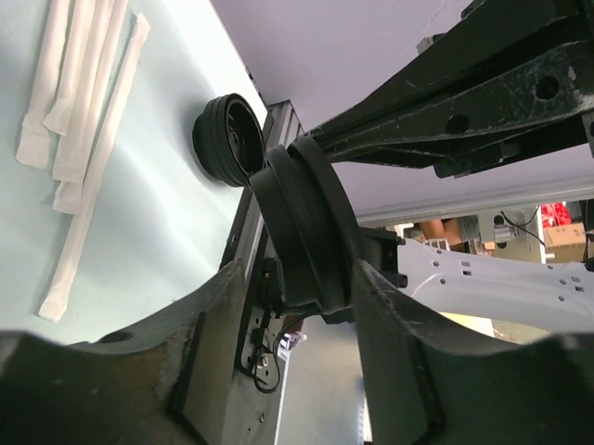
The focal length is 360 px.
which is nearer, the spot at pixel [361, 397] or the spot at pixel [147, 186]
the spot at pixel [147, 186]
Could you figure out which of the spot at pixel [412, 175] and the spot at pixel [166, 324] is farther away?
the spot at pixel [412, 175]
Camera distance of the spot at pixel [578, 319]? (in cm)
32 centimetres
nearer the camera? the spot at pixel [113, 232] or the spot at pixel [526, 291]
the spot at pixel [113, 232]
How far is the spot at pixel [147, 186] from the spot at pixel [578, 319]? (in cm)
38 centimetres
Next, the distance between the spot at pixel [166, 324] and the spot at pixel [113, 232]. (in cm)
19 centimetres
